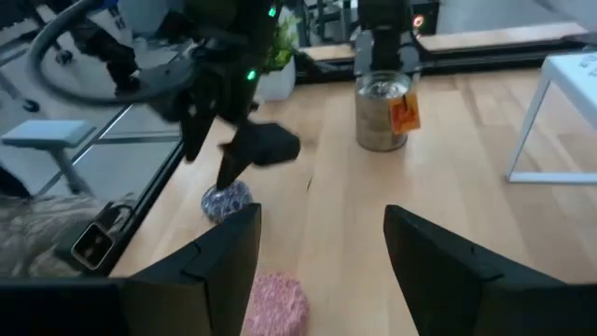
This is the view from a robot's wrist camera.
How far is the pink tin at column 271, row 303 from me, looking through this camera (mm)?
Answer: Its depth is about 265 mm.
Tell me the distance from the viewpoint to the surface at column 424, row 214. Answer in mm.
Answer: It's 354 mm away.
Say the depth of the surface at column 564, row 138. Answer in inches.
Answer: 15.8 in or so.
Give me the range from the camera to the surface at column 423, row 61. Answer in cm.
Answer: Roughly 58.0 cm from the viewpoint.
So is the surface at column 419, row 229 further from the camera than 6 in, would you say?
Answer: No
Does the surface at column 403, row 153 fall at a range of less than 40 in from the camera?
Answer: Yes
